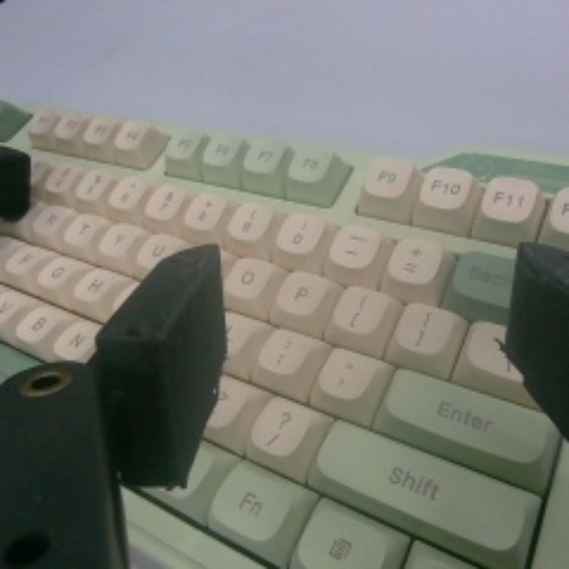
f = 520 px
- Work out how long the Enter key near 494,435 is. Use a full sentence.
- In the real world, the longest dimension of the Enter key near 494,435 is about 4 cm.
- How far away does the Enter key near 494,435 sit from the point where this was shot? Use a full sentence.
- The estimated depth of the Enter key near 494,435 from the camera is 12 cm.
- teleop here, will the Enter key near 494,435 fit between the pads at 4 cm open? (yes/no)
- yes
